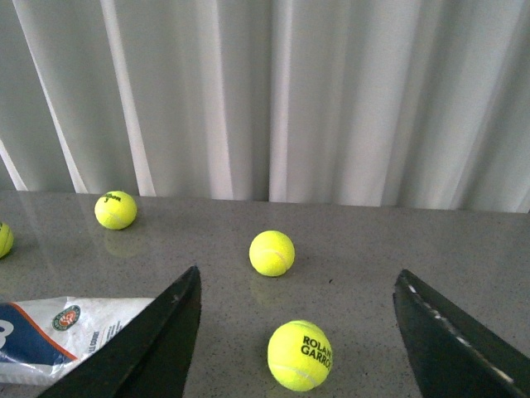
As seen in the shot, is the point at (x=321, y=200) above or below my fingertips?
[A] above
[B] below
A
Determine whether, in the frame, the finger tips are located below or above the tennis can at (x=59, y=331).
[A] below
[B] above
B
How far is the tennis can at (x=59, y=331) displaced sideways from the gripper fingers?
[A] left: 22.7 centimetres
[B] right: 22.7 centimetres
A
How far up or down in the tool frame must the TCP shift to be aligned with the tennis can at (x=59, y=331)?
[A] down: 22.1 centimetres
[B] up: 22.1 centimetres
A
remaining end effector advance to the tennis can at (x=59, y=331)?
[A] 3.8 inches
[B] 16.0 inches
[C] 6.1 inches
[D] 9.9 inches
C
